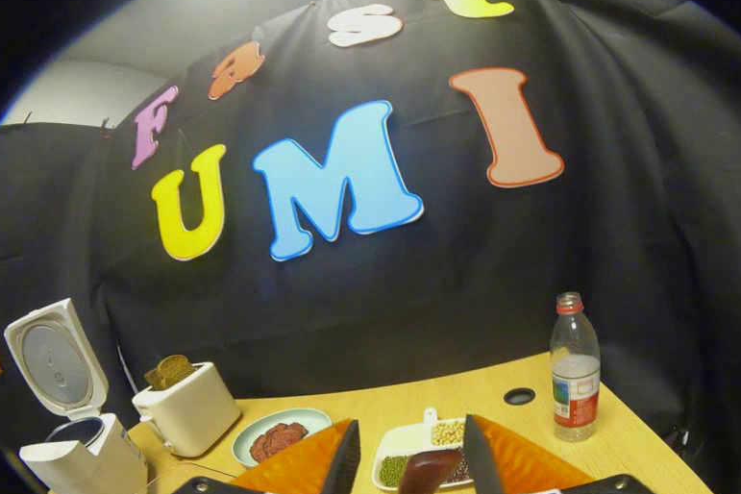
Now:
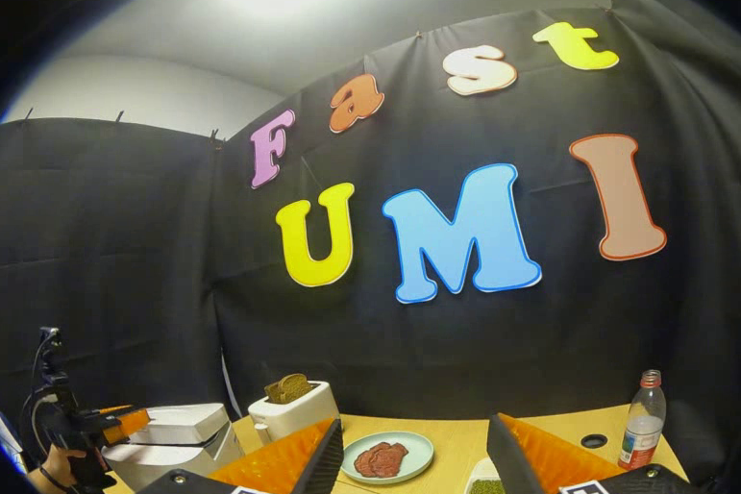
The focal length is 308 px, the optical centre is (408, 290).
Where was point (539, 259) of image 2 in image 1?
[419, 192]
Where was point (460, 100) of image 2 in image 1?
[340, 51]
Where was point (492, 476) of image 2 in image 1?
[404, 452]
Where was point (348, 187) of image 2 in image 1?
[219, 149]
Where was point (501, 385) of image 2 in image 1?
[398, 342]
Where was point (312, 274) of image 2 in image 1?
[187, 246]
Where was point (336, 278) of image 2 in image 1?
[210, 246]
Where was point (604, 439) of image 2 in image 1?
[531, 394]
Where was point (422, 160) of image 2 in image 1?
[295, 111]
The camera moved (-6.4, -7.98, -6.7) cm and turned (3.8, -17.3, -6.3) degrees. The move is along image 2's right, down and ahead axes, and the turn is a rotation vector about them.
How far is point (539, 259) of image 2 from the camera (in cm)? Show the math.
In image 1: (419, 192)
Lens distortion: too large to triangulate
Depth by eye ≈ 57.9 cm
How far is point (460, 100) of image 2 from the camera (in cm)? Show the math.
In image 1: (340, 51)
Lens distortion: too large to triangulate
Depth by eye ≈ 63.6 cm
